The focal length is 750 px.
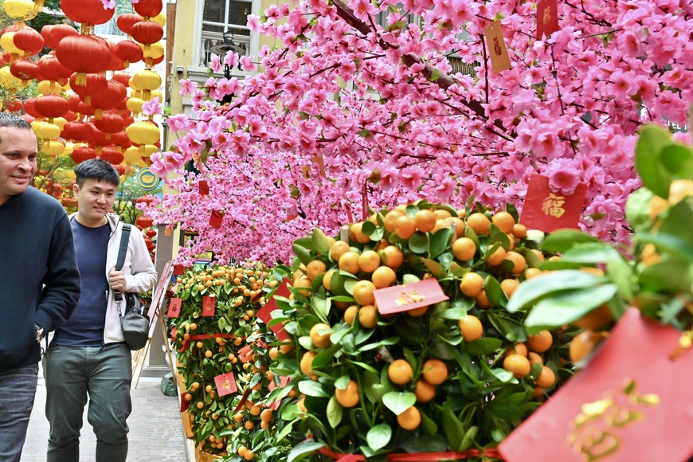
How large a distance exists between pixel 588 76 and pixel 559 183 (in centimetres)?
52

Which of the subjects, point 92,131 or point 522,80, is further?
point 92,131

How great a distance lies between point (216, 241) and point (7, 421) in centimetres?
669

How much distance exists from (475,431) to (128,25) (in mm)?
11314

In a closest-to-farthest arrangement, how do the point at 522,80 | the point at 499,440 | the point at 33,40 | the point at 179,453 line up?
the point at 499,440 → the point at 522,80 → the point at 179,453 → the point at 33,40

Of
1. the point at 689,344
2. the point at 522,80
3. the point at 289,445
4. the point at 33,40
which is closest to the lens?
the point at 689,344

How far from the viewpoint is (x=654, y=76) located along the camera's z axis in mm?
2687

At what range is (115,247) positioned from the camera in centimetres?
466

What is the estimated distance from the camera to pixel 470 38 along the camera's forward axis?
4.39m

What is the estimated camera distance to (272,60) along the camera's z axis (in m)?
4.28

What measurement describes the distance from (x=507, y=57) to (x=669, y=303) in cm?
229

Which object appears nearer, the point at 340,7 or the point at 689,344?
the point at 689,344

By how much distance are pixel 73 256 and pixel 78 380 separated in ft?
3.65

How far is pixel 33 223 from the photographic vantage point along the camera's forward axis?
135 inches

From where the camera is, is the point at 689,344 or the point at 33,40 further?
the point at 33,40

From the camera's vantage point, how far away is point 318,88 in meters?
4.09

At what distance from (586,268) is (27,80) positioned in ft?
52.3

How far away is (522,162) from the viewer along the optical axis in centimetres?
309

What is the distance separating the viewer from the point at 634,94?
8.69 ft

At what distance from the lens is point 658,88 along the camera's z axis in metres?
2.66

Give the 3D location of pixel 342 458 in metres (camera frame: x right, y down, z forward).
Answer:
(-0.01, 0.52, 1.72)

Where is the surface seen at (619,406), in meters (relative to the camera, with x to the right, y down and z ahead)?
(0.25, 0.16, 0.69)

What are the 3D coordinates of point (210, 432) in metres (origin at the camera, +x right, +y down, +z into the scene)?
(-0.89, 1.32, 4.92)
